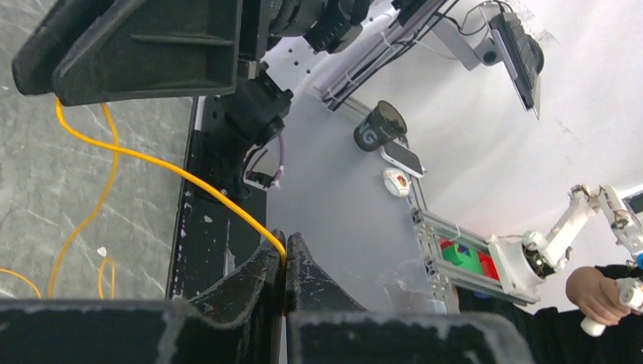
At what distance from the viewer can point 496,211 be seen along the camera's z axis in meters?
1.963

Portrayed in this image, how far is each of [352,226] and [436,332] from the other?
0.655 m

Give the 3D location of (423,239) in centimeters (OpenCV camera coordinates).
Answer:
(21.5, 12.2, 81.6)

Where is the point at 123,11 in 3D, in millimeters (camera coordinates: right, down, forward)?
(-71, -61, 135)

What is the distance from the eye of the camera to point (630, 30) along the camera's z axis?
3.663 ft

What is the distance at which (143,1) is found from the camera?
0.456ft

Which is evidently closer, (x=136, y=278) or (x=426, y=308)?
(x=136, y=278)

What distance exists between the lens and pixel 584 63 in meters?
1.198

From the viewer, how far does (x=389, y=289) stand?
0.660 metres

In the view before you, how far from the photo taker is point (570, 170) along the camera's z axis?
5.762 feet

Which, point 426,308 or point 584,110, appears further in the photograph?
point 584,110

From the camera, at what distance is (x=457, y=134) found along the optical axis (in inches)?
54.15

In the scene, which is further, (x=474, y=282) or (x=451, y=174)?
(x=451, y=174)

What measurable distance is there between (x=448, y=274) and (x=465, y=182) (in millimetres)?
968

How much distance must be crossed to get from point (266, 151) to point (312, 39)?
319mm

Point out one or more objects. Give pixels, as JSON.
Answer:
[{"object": "yellow cable", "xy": [158, 163]}]

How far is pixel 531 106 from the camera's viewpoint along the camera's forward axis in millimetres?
589
